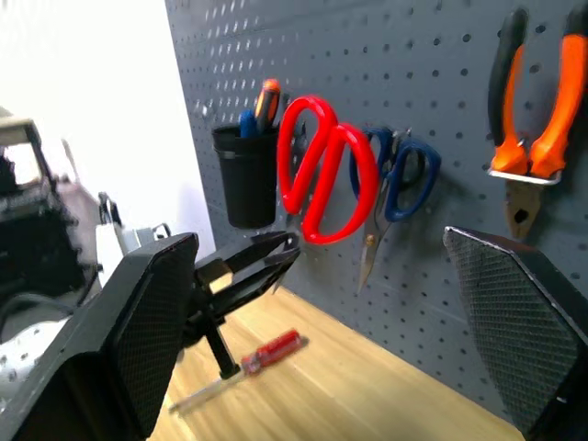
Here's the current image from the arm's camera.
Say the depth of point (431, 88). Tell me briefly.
The camera sees point (431, 88) at a depth of 30.5 cm.
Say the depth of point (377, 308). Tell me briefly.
The camera sees point (377, 308) at a depth of 46.6 cm.
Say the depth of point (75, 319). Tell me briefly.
The camera sees point (75, 319) at a depth of 6.3 cm.
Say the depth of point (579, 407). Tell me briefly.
The camera sees point (579, 407) at a depth of 6.1 cm.
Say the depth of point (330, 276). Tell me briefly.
The camera sees point (330, 276) at a depth of 52.5 cm.
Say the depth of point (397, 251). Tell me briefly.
The camera sees point (397, 251) at a depth of 40.3 cm.
